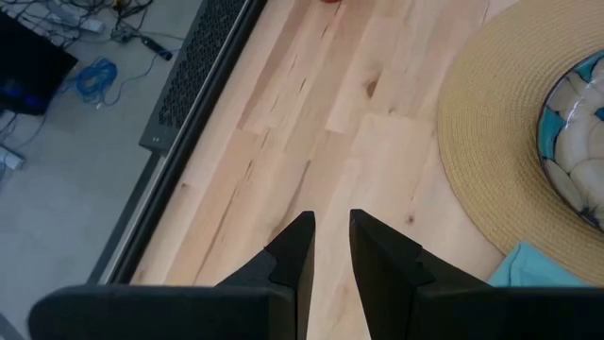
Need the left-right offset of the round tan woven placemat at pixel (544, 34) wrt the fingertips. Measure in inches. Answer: Right 10.4 inches.
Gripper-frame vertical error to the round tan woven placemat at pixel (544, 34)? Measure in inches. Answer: Up 3.4 inches.
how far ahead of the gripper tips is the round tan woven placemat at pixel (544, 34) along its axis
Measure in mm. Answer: 286 millimetres.
